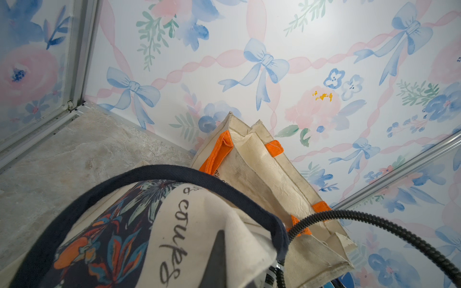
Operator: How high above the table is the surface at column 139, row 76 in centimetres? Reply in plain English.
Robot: Its height is 13.0 cm.
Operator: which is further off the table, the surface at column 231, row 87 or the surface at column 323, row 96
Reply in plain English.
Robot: It's the surface at column 323, row 96.
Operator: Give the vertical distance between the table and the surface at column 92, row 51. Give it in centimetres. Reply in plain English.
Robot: Its height is 12.5 cm.
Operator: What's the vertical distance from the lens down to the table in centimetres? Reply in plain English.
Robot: It's 35.9 cm up.
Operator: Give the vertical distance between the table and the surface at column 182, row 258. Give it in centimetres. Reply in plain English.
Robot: It's 25.8 cm up.
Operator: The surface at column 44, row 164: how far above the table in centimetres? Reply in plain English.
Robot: Its height is 0.0 cm.
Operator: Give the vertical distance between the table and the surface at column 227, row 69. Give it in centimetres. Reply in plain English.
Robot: It's 28.3 cm up.
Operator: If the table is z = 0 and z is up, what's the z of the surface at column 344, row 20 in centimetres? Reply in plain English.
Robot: It's 54.4 cm up.
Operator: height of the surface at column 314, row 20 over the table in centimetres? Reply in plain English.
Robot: Its height is 49.7 cm.
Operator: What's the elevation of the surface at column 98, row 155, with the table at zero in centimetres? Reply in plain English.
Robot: Its height is 0.0 cm.
